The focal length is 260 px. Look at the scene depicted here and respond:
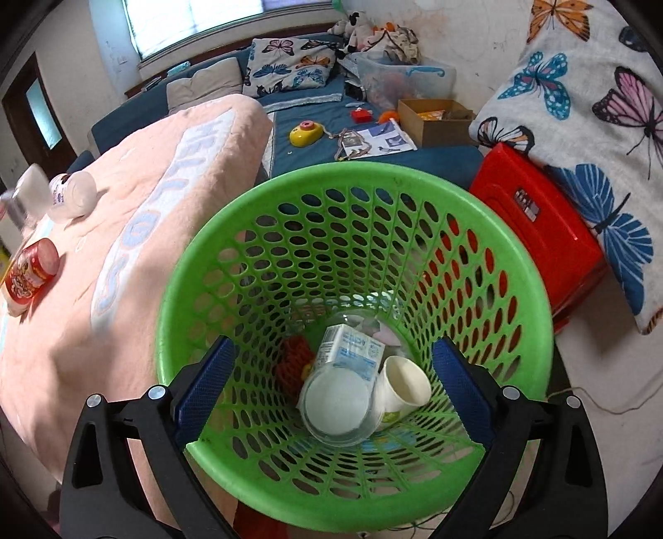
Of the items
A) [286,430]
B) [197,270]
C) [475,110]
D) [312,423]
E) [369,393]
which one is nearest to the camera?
[197,270]

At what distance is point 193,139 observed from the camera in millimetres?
315

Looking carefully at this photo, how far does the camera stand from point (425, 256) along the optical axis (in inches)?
9.91

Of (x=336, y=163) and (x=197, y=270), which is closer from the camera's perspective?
(x=197, y=270)

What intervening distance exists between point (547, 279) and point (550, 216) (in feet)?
0.304

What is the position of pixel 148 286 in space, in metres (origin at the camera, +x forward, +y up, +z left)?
(0.162, -0.015, 0.146)

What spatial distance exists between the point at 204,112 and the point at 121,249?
0.347 m

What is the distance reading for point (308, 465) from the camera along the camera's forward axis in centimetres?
14.4

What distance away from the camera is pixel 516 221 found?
32.8cm

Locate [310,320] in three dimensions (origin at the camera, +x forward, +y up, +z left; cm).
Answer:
(35.2, -7.4, 3.4)

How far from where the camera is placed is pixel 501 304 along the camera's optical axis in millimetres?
170

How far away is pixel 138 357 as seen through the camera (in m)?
0.128

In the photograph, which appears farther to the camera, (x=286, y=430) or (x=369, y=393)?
(x=369, y=393)

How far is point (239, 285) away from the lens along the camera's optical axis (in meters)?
0.221

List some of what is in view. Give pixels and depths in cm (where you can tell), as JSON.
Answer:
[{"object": "clear dish", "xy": [336, 404]}, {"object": "green basket", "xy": [199, 299], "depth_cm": 17.2}]

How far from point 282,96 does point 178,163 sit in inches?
51.02

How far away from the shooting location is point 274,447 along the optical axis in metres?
0.149

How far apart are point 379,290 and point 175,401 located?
295 millimetres
